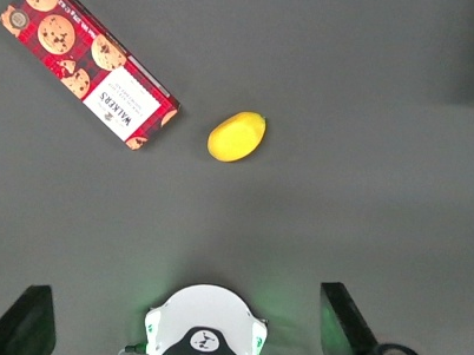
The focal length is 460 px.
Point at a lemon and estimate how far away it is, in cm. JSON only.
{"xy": [237, 137], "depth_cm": 59.2}
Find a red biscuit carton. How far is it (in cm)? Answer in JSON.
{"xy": [86, 61], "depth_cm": 57.8}
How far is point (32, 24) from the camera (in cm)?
56.7
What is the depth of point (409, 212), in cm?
66.0
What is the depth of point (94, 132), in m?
0.64
